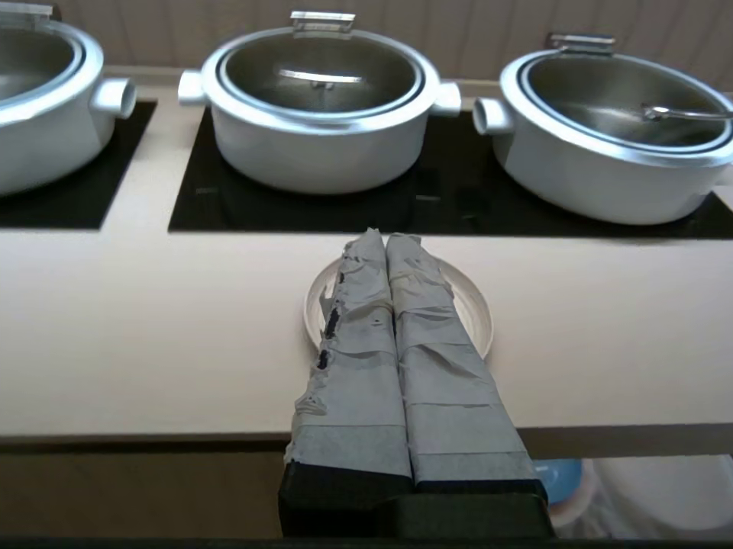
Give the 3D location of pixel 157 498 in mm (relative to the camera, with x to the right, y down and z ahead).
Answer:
(-222, 239, 510)

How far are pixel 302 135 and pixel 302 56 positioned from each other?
243mm

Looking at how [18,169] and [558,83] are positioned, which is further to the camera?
[558,83]

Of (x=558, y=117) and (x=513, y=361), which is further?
(x=558, y=117)

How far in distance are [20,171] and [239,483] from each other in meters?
0.483

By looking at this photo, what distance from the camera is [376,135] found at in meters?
0.625

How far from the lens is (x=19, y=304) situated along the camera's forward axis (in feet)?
1.684

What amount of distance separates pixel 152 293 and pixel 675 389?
1.862 ft

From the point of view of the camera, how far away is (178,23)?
2.786ft

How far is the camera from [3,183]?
2.002 feet

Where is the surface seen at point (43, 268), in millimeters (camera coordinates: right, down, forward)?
(-375, -7, 553)

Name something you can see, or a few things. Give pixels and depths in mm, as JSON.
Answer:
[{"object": "plate", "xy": [473, 308], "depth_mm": 551}, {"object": "counter", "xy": [84, 328], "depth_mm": 501}]

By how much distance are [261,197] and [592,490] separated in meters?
0.746

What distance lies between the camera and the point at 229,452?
452mm

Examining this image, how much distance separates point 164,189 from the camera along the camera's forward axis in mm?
676

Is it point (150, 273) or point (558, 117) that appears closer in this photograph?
point (150, 273)

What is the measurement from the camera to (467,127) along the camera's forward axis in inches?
34.15

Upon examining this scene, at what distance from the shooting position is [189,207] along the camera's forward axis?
65.3 centimetres
